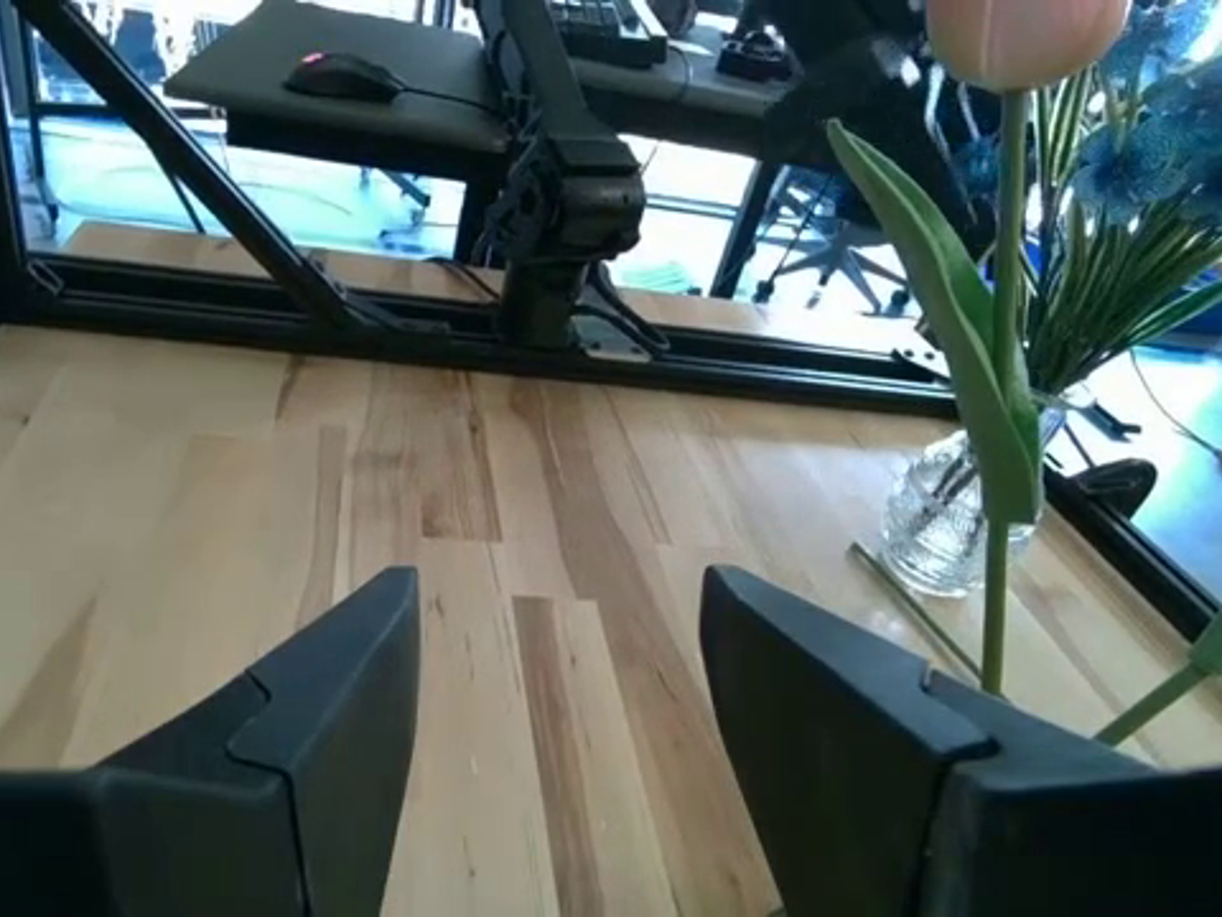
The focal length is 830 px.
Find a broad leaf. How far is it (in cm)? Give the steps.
Pixel: (950, 291)
Endpoints: (890, 162), (1036, 512)
Apparent span = √((1036 − 890)² + (512 − 162)²) = 379 px
True span ≈ 8.4 cm
Depth = focal length × true span ÷ apparent span = 830 × 8.4 ÷ 379 = 18.4 cm
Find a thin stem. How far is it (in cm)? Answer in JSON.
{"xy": [996, 531], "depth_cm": 19.3}
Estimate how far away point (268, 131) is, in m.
0.880
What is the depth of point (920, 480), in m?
0.482
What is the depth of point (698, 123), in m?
0.905
